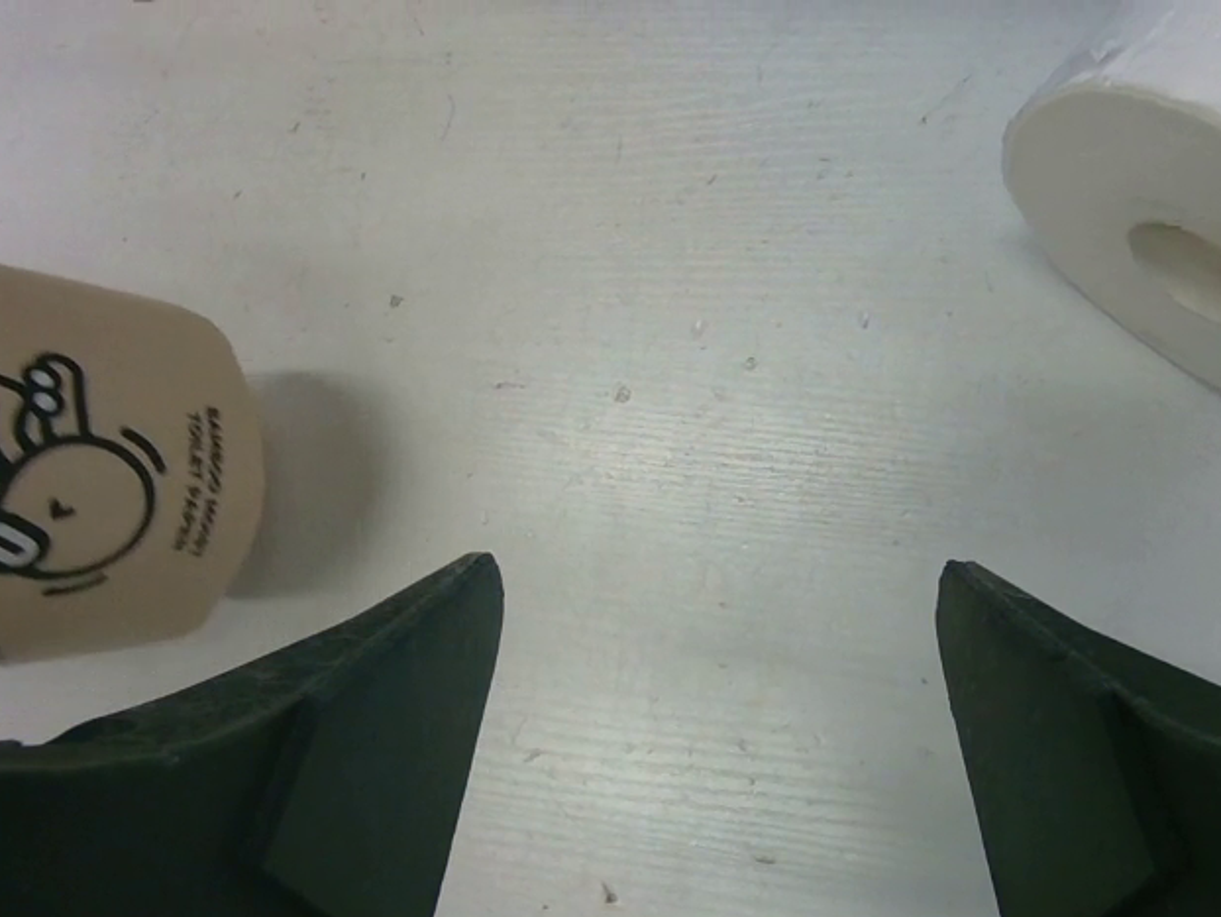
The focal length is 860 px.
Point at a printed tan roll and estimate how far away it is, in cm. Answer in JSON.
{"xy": [83, 423], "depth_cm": 18.7}
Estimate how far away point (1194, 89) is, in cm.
15.1
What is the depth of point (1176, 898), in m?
0.07
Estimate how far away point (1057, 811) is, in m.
0.10
